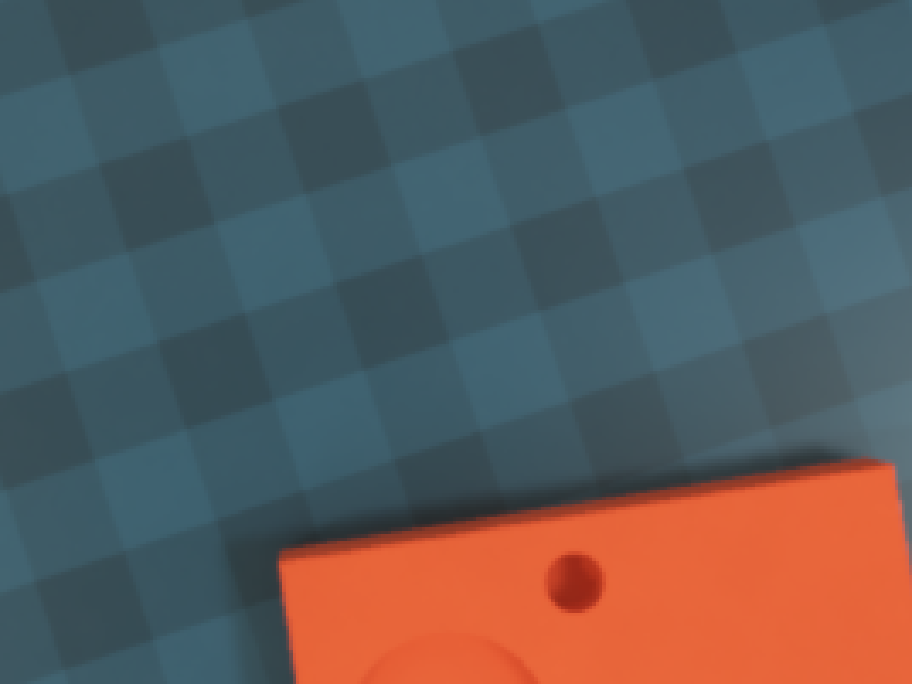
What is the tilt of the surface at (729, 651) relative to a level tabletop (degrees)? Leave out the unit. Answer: 0
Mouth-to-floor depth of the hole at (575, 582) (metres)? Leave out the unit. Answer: 0.007
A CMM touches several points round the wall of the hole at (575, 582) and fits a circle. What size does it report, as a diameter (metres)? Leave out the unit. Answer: 0.010
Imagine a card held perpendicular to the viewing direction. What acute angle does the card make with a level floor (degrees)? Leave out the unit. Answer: 6
